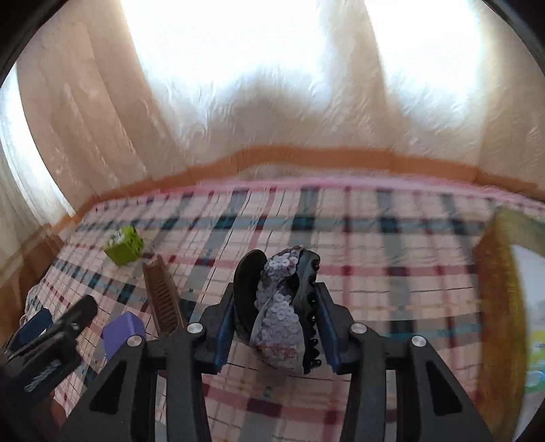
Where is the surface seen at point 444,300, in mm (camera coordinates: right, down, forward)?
(132, 51, 117)

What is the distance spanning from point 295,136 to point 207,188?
5.62 inches

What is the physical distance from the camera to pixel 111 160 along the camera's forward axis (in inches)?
11.55

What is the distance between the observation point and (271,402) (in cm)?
9.8

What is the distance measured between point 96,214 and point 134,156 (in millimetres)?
205

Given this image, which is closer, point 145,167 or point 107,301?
point 107,301

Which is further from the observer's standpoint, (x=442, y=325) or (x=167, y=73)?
(x=167, y=73)

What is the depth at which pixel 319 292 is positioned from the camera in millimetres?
102

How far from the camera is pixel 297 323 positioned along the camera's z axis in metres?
0.088

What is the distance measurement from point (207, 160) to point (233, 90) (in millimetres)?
105

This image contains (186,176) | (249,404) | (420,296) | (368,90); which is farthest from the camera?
(186,176)

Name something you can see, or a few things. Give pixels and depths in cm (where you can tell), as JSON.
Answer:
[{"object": "green cube", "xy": [124, 245], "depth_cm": 20.0}, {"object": "brown comb", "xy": [164, 296], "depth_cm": 15.1}, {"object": "sequined hair clip", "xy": [283, 306], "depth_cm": 9.2}, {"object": "plaid bedspread", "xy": [392, 272], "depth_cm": 14.7}, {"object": "yellowish box wall", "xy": [497, 306]}, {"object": "purple block", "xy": [121, 332], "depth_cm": 12.3}]

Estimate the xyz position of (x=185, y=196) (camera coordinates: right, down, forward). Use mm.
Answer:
(-134, -58, 292)

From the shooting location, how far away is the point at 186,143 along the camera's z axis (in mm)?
251

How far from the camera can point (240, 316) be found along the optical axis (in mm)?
93

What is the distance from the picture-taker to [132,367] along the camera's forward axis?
4.9 centimetres

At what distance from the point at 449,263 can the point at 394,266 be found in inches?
2.28

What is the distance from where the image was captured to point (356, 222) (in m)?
0.192
